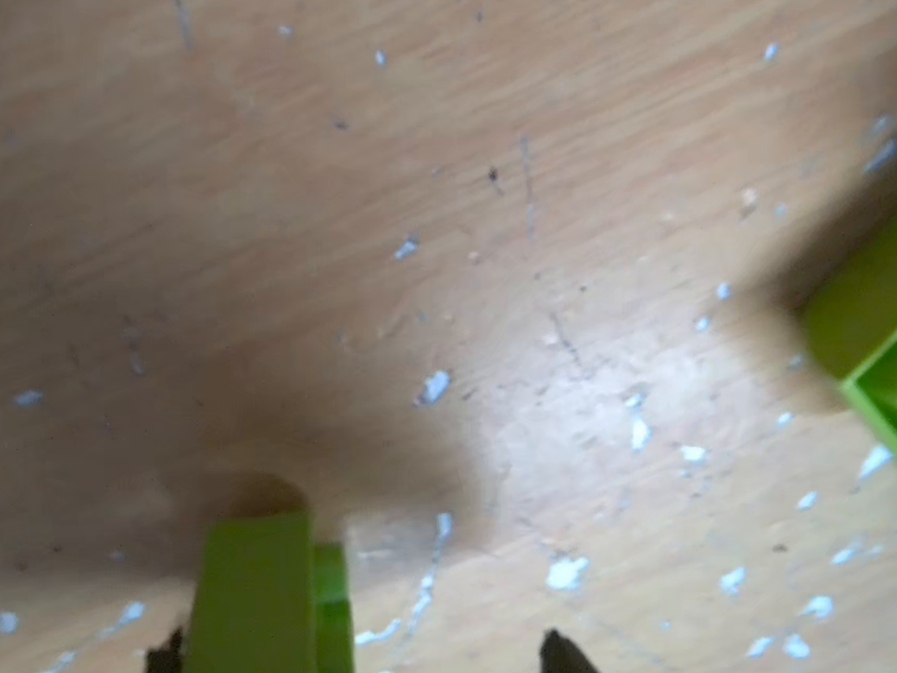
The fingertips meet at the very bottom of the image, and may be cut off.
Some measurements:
**Question:** I need to center on the lime green single brick at 254,665. Shift left or right?
1: left
2: right
**Answer:** 1: left

**Question:** Teleop question: on the wrist feed, do I drive up or down to aim at the lime green single brick at 254,665?
1: up
2: down
**Answer:** 1: up

